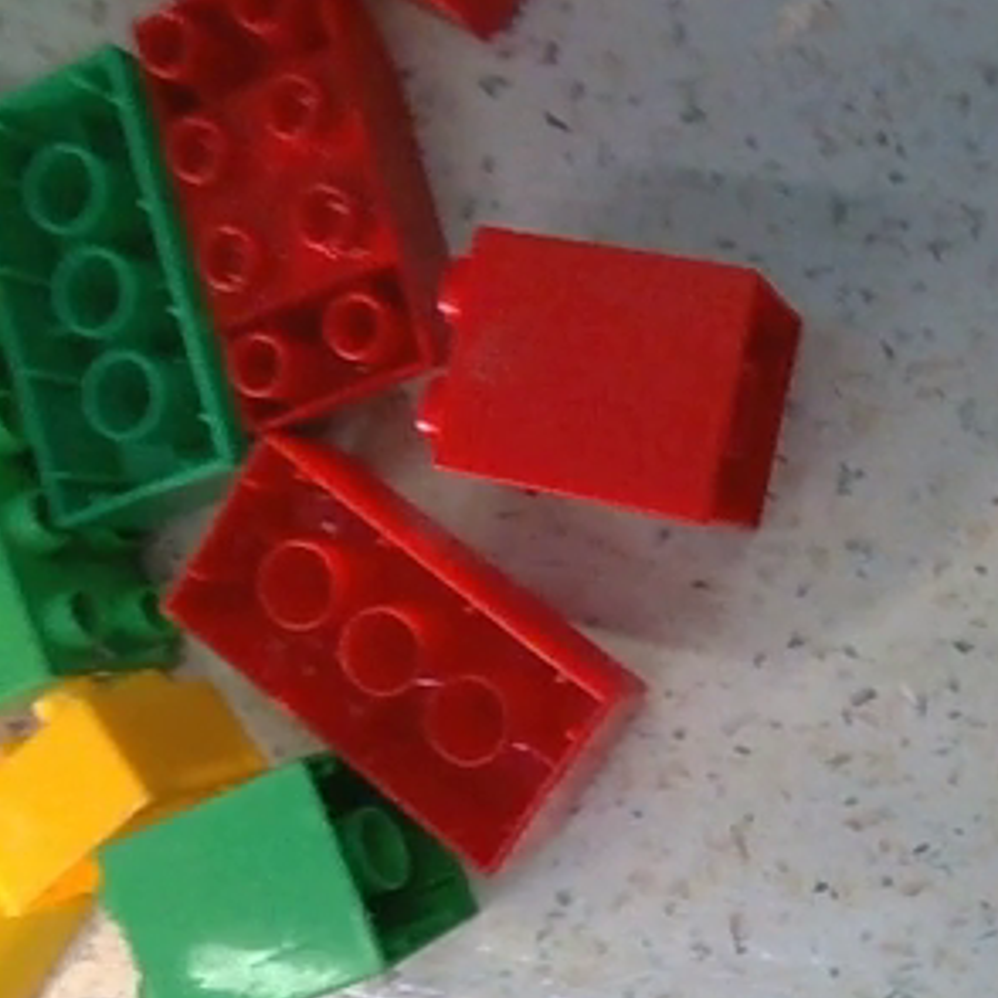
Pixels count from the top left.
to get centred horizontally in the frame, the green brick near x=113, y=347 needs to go right.
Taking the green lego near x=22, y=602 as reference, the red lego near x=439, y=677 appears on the right side in the photo.
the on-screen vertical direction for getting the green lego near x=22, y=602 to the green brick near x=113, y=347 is up
